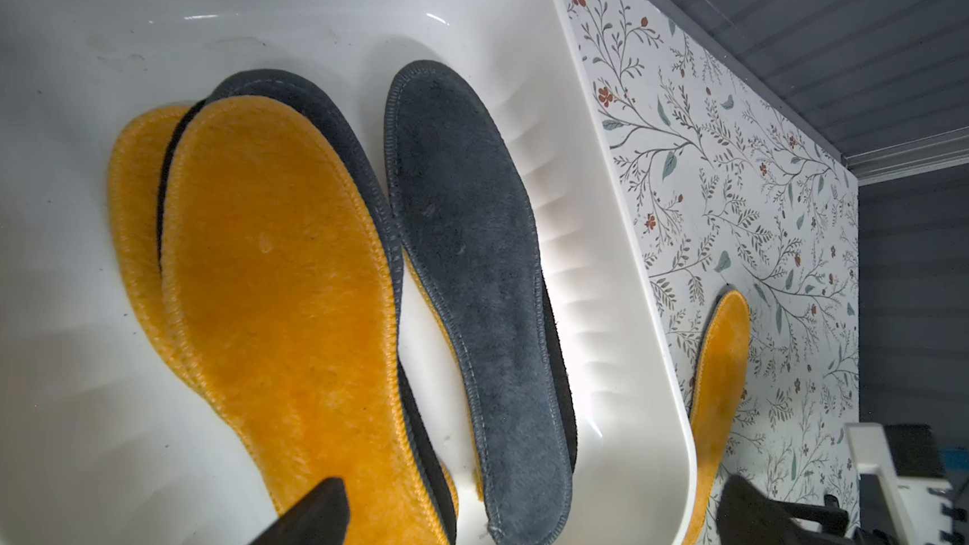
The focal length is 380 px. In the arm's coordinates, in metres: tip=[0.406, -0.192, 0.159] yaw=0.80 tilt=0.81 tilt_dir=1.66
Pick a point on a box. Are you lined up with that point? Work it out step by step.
Box: pixel (635, 295)
Going straight down, the gripper lands at: (406, 415)
Error right in the image ≈ 0.122 m
Error up in the image ≈ 0.056 m
Image right, in the arm's axes = (cos(yaw), sin(yaw)) = (cos(0.80), sin(0.80)) = (0.697, 0.717)
Image up, in the arm's axes = (-sin(yaw), cos(yaw)) = (-0.717, 0.697)
Move = error right × image right + error up × image up = 0.122 × (0.697, 0.717) + 0.056 × (-0.717, 0.697) = (0.045, 0.127) m
Target = tip + move = (0.406, -0.192) + (0.045, 0.127) = (0.451, -0.065) m
Length of the move = √(0.045² + 0.127²) = 0.135 m
Lined up (within 0.02 m)? 0.135 ≥ 0.02, so no
